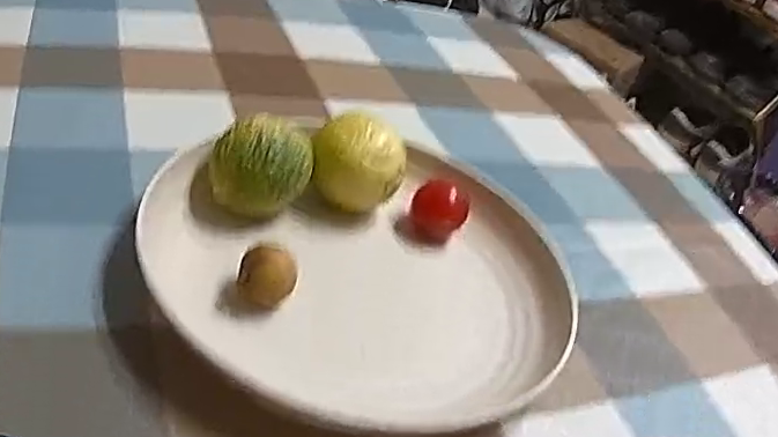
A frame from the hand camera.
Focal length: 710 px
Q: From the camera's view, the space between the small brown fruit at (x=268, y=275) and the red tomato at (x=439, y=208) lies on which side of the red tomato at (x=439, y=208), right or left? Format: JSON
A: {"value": "left"}
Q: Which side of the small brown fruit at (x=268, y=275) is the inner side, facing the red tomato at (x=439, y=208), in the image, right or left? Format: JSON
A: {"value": "right"}
